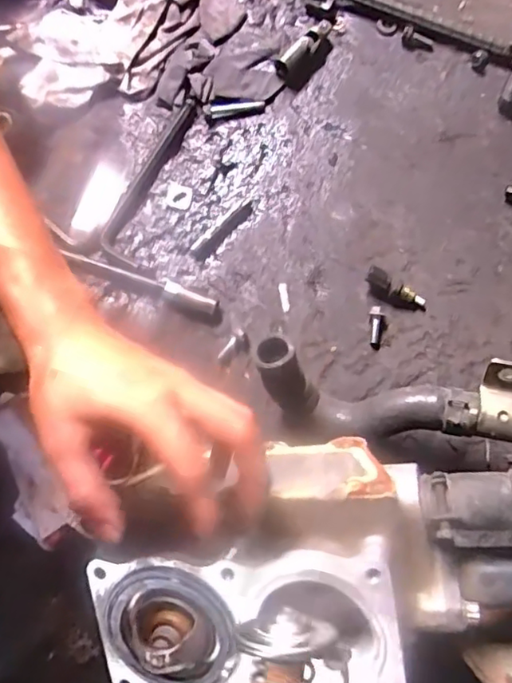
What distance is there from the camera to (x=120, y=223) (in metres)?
0.54

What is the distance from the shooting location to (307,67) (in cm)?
57.5

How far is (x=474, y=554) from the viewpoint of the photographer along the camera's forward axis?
0.39m

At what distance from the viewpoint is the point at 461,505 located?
0.35m

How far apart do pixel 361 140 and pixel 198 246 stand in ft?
0.65

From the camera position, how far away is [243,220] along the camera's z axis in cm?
54.6

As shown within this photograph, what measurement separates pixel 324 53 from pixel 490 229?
0.25 meters

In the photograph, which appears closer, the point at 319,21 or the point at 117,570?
the point at 117,570

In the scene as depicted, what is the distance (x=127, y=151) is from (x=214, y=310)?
0.19m

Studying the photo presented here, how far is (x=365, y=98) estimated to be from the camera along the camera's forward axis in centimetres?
57.3

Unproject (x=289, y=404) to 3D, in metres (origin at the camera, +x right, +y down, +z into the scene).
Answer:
(0.029, 0.052, 0.486)

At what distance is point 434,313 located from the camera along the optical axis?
1.724 ft

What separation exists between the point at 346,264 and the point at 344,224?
0.04m

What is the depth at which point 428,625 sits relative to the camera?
0.36 metres

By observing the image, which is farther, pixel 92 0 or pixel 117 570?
pixel 92 0

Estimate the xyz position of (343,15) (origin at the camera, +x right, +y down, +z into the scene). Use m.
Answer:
(0.093, -0.350, 0.591)

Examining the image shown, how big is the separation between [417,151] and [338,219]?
111 mm

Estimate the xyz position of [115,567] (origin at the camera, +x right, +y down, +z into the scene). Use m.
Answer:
(-0.089, 0.142, 0.370)

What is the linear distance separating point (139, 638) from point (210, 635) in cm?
4.3

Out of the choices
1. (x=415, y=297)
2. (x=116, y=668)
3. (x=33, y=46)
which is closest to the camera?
(x=116, y=668)

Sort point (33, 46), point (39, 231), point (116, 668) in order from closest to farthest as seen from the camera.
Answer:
point (39, 231) → point (116, 668) → point (33, 46)

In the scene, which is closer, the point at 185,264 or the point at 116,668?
the point at 116,668

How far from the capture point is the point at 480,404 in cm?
43.5
